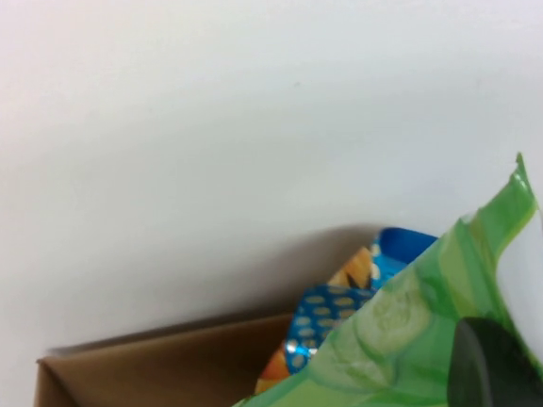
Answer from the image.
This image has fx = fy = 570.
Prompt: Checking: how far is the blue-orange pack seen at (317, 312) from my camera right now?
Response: About 264 millimeters.

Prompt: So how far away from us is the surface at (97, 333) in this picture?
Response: About 346 millimeters.

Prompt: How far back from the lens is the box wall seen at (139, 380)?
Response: About 345 millimeters.

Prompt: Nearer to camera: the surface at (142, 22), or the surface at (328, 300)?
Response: The surface at (142, 22).

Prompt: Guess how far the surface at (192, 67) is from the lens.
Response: About 233 millimeters.

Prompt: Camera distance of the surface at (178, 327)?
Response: About 356 millimeters.

